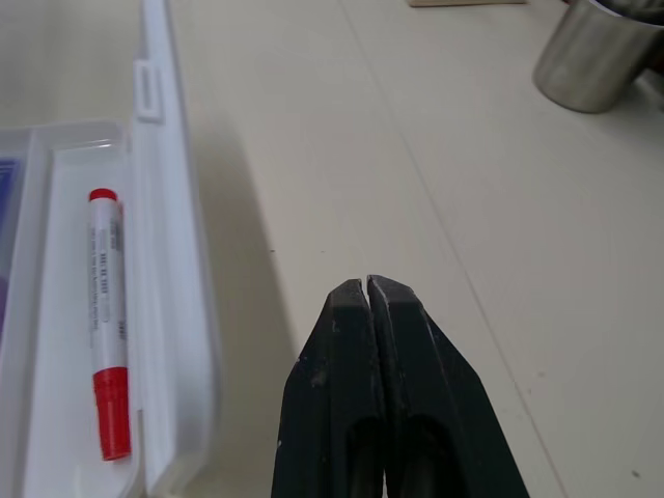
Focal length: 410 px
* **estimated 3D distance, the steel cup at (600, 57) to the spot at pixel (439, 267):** 207 mm
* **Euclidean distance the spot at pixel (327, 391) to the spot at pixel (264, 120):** 229 mm
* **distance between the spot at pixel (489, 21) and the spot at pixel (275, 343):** 359 mm
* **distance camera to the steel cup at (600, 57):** 283 mm
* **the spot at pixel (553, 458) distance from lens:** 171 mm
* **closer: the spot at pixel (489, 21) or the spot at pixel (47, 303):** the spot at pixel (47, 303)
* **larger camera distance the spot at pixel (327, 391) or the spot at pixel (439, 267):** the spot at pixel (439, 267)
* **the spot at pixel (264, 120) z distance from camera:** 262 mm
